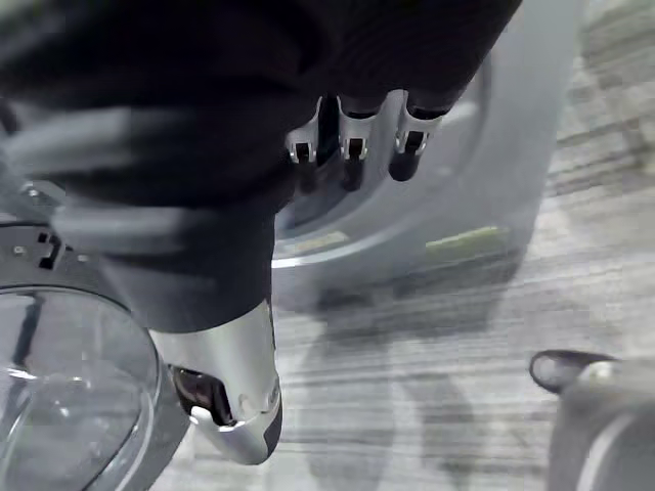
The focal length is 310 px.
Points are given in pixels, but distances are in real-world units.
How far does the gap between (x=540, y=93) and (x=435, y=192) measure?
9.8 cm

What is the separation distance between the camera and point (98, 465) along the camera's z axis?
33.9 centimetres

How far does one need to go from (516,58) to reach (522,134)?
0.07 metres

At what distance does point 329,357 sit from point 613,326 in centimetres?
45.4

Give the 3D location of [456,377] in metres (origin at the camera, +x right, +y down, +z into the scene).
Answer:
(0.225, 0.198, 0.508)

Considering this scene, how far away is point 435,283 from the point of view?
1.849ft

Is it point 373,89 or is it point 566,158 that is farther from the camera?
point 566,158

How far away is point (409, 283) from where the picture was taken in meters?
0.58

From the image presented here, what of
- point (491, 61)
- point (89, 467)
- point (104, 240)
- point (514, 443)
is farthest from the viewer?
point (514, 443)

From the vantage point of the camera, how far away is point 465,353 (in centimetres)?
51.2

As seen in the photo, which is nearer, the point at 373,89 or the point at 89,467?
the point at 373,89

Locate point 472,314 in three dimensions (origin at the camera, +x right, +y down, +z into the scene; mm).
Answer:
(257, 96, 522)

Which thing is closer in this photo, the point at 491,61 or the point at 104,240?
the point at 104,240

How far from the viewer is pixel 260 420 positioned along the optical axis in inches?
2.70

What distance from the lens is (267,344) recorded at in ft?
0.22

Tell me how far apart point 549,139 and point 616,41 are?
521 millimetres

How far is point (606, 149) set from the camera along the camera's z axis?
48.5 centimetres

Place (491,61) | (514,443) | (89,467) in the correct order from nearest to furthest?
(491,61)
(89,467)
(514,443)

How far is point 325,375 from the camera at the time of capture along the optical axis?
2.039ft

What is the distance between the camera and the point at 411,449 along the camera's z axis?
20.21 inches

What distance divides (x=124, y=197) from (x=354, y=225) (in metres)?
0.27

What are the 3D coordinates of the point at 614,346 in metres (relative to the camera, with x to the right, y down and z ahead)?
(0.409, 0.123, 0.424)

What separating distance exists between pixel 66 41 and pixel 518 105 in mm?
232
